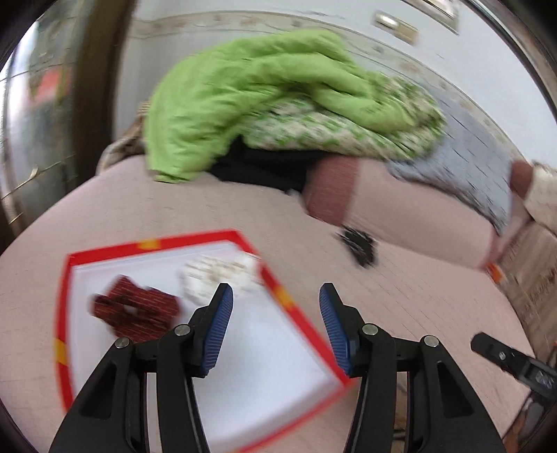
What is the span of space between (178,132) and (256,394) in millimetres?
482

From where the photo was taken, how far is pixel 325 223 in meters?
0.496

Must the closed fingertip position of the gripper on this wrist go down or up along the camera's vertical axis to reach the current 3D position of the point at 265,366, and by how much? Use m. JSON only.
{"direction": "down", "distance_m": 0.101}

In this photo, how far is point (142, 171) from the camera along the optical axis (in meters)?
0.429

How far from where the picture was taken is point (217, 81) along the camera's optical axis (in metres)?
0.414

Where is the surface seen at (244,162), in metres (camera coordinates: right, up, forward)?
(-0.081, 0.172, 0.502)

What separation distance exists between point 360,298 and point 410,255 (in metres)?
0.270

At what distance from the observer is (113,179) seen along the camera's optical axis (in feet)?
1.254

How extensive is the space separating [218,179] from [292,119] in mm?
231

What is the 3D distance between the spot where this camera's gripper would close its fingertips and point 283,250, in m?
0.233

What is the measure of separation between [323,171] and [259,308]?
15.06 inches

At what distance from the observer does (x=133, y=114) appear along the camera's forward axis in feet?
2.295

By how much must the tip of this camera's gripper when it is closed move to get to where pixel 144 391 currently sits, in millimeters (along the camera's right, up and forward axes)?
(-49, -25, -79)

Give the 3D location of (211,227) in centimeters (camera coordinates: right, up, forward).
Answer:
(-11.2, 0.9, 35.5)

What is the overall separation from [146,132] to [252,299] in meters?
0.473

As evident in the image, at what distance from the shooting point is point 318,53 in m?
0.419

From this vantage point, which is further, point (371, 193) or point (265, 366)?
point (371, 193)

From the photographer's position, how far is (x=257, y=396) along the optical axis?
0.517 ft

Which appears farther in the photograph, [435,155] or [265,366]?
[435,155]

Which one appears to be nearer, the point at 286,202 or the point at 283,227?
the point at 283,227

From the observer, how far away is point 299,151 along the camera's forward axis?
0.497 meters

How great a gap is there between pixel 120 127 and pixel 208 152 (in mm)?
648

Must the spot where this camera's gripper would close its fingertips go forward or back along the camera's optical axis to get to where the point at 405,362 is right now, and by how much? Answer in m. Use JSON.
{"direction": "back", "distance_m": 0.071}

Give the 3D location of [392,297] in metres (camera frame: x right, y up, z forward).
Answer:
(0.205, -0.115, 0.329)

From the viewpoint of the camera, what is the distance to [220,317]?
90 millimetres

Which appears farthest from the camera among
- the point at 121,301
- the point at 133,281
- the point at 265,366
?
the point at 133,281

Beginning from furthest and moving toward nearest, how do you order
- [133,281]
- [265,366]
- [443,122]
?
[443,122] > [133,281] > [265,366]
